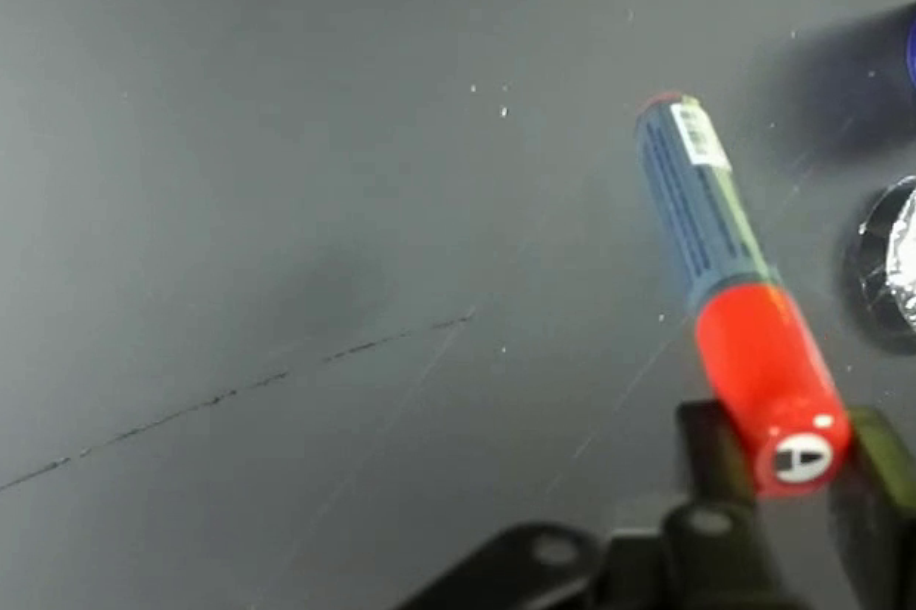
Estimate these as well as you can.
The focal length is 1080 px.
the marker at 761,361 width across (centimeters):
1.5
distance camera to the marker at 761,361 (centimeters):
16.6
